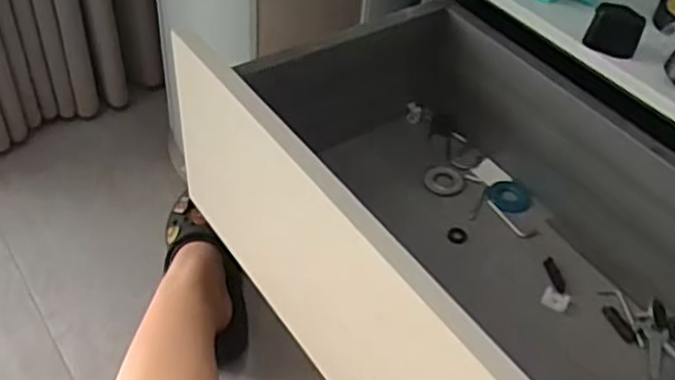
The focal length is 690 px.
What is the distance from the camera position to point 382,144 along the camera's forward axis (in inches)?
31.08

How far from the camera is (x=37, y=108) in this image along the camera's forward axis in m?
1.114

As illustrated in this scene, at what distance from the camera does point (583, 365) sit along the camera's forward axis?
62.6 centimetres

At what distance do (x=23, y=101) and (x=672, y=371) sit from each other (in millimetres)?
967

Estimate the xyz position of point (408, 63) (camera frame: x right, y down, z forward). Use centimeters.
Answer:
(8.6, -15.4, 84.7)

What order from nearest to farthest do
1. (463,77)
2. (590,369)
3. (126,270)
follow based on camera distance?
(590,369) < (463,77) < (126,270)

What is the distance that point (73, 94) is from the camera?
3.749 ft

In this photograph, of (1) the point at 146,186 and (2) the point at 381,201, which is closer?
(2) the point at 381,201

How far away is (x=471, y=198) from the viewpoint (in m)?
0.743

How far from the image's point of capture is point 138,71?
1.174 m

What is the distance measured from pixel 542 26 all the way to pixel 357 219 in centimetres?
29.5

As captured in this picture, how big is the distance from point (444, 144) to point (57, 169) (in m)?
0.626

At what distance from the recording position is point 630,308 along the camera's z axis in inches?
25.52

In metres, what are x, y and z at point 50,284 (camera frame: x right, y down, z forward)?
(-0.391, 0.129, 0.945)

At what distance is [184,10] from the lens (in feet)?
2.986

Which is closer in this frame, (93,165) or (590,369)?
(590,369)

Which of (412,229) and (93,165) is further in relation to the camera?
(93,165)

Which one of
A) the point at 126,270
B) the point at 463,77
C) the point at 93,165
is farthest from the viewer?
the point at 93,165

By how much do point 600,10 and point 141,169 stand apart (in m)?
0.753

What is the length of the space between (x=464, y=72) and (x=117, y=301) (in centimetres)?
55.5

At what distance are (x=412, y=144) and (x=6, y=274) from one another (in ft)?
1.926

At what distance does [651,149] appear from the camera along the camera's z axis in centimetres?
61.5

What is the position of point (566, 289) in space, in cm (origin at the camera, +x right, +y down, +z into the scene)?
(21.9, 9.6, 66.6)
